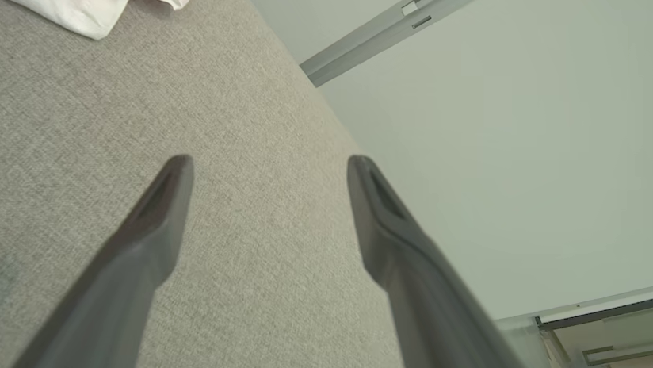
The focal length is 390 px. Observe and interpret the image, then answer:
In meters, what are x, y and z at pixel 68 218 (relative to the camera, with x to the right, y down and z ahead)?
(-0.105, 0.015, 0.145)

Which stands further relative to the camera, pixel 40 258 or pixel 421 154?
pixel 421 154

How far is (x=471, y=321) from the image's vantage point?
6.9 cm

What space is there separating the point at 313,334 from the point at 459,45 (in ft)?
2.149

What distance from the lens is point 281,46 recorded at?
1.315 feet

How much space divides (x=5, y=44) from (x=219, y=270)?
14.8 cm

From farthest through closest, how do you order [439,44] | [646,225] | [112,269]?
[646,225], [439,44], [112,269]

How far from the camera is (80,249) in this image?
146mm

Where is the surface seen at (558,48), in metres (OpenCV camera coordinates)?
(0.417, -0.247, 0.746)

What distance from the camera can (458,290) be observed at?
7.4cm

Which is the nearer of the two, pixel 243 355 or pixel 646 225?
pixel 243 355

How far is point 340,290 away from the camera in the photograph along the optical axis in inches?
11.98

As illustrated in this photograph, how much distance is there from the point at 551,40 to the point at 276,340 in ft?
2.465

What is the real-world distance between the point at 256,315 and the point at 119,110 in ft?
0.440

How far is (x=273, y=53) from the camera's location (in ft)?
1.218

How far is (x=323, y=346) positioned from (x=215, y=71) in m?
0.201

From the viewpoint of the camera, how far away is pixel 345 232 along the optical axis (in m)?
0.348

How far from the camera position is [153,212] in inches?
3.09

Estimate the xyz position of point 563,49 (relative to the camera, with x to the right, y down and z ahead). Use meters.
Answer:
(0.428, -0.246, 0.748)

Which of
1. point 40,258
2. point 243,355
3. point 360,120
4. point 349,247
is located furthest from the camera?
point 360,120

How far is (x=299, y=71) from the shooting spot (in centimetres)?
41.4

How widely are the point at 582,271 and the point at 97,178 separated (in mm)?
1302

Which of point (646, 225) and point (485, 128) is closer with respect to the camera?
point (485, 128)
